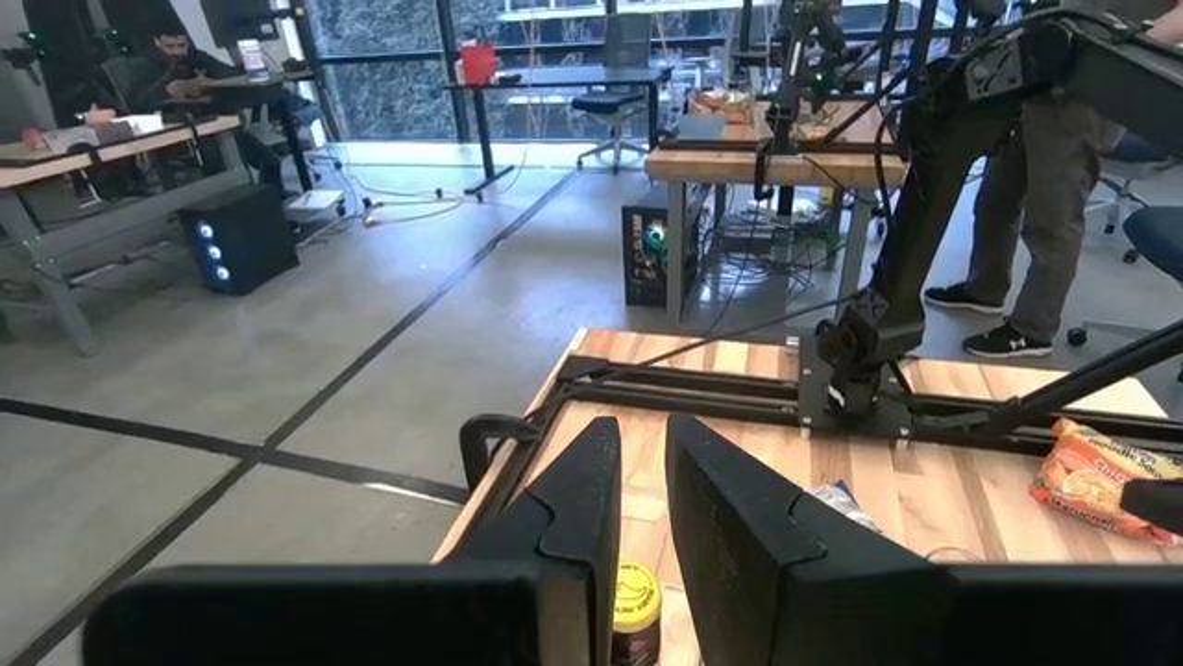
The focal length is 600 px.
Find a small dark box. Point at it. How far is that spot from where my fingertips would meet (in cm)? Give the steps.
Where the fingertips would meet: pixel (650, 443), depth ≈ 11.0 cm
Small dark box: pixel (241, 237), depth ≈ 328.2 cm
Ahead = object depth - fingertip depth = 328.2 - 11.0 = 317.2 cm
Right of the fingertips ≈ -196.5 cm
Down from the fingertips ≈ -57.7 cm
Total distance = √(ahead² + right² + down²) = √(317.2² + (-196.5)² + (-57.7)²) = 377.6 cm
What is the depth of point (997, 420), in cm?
66.2
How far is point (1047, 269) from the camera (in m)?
2.006
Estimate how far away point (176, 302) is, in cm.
329.0
